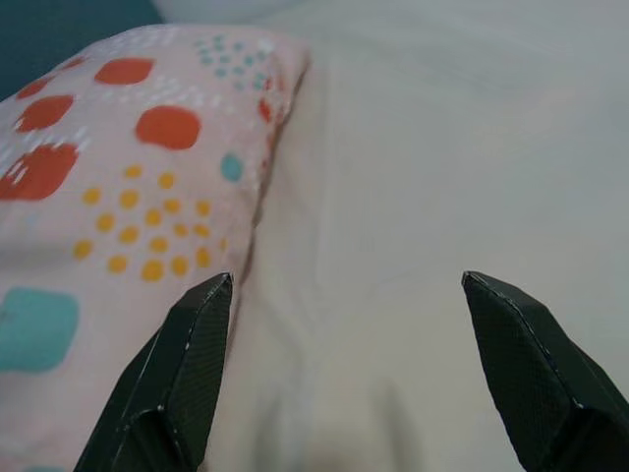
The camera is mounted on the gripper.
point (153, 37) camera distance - 452 mm
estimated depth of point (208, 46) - 440 mm
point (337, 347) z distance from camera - 278 mm
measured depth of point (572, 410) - 66 mm
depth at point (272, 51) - 480 mm
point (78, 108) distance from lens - 340 mm
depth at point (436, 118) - 421 mm
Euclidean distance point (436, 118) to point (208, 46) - 262 mm
